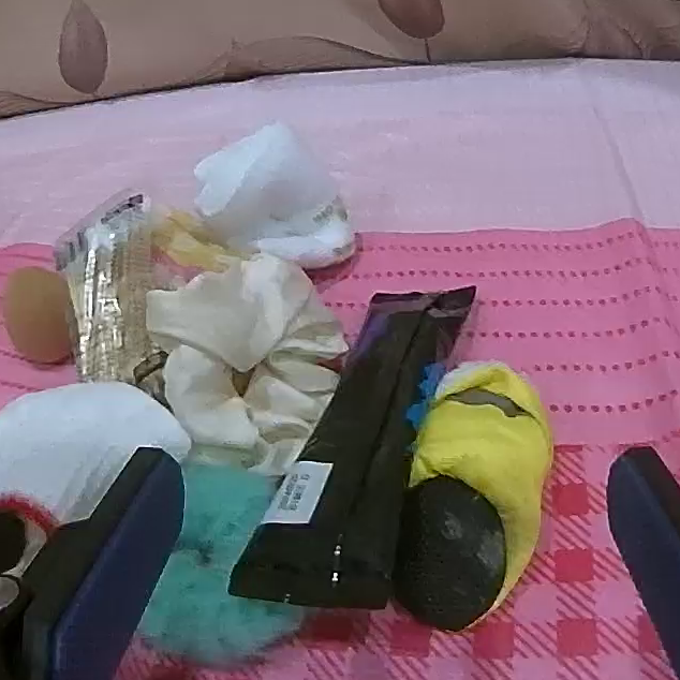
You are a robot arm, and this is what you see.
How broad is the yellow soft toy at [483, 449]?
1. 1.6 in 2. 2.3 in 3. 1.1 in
1
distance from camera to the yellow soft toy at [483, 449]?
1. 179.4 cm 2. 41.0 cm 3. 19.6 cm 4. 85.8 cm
3
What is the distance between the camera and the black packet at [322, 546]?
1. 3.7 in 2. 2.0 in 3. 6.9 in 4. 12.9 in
3
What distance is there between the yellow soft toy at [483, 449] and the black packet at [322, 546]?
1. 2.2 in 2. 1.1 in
1
